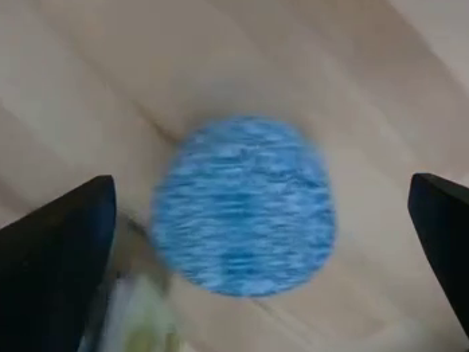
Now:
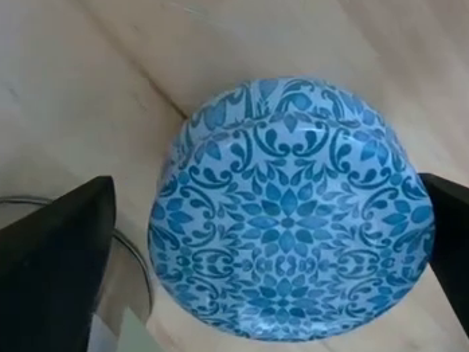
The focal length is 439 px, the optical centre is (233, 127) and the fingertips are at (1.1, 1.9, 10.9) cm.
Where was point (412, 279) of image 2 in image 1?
[325, 245]
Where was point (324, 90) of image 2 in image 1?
[260, 124]
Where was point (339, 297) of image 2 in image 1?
[276, 259]
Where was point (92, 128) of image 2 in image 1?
[113, 153]
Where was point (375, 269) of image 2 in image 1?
[296, 238]
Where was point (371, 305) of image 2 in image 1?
[300, 265]
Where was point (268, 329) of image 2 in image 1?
[232, 285]
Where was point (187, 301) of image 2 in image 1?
[176, 266]
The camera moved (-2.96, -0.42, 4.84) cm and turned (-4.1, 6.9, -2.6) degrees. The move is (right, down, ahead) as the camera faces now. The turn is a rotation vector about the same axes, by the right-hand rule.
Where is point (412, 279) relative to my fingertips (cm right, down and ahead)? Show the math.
Same point in image 1: (325, 245)
Lens distortion: small
With the camera's turn undone = (325, 245) rotated by (4.1, -6.9, 2.6) degrees = (265, 213)
Parallax in x = 265 - 412 = -147 px
Pixels from centre = 265 - 233 = 32 px
Depth = (focal length × move right - pixels from centre × move ahead) / parallax = (439 × (-2.96) - 32 × 4.84) / (-147) = (-1299.44 - 154.88) / (-147) = -1454.32 / (-147) = 9.9 cm
Right of the camera = (x - centre x) × depth / focal length = (412 - 233) × 9.9 / 439 = 4.0 cm
Down from the camera = (y - centre y) × depth / focal length = (279 - 127) × 9.9 / 439 = 3.4 cm
Offset = (right, down, depth) - fingertips = (4.0, 3.4, 9.9) - (1.1, 1.9, 10.9) = (2.9, 1.5, -1.0) cm
Between the fingers? maybe
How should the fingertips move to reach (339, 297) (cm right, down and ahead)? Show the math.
Same point in image 1: (276, 259)
Lens distortion: small
With the camera's turn undone = (276, 259) rotated by (4.1, -6.9, 2.6) degrees = (217, 226)
Parallax in x = 217 - 339 = -122 px
Pixels from centre = 217 - 233 = -16 px
Depth = (focal length × move right - pixels from centre × move ahead) / parallax = (439 × (-2.96) - (-16) × 4.84) / (-122) = (-1299.44 - (-77.44)) / (-122) = -1222 / (-122) = 10.0 cm
Right of the camera = (x - centre x) × depth / focal length = (339 - 233) × 10.0 / 439 = 2.4 cm
Down from the camera = (y - centre y) × depth / focal length = (297 - 127) × 10.0 / 439 = 3.9 cm
Offset = (right, down, depth) - fingertips = (2.4, 3.9, 10.0) - (1.1, 1.9, 10.9) = (1.3, 2.0, -0.9) cm
Between the fingers? maybe
